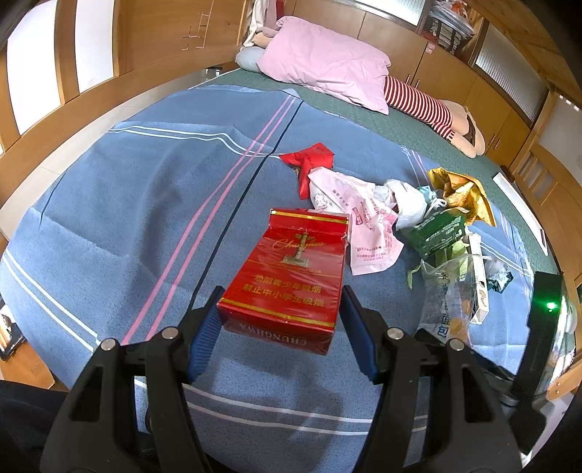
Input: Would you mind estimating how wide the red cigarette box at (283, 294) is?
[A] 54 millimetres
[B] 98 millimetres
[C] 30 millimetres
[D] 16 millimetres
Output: [A] 54 millimetres
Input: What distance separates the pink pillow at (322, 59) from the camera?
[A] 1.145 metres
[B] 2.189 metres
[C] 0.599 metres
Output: [C] 0.599 metres
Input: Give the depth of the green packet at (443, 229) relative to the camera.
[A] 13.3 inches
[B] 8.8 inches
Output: [B] 8.8 inches
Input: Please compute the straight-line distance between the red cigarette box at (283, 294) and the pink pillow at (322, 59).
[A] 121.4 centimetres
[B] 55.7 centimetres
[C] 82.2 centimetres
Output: [C] 82.2 centimetres
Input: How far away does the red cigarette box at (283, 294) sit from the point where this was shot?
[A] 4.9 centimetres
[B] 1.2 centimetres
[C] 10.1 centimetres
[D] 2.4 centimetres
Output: [C] 10.1 centimetres
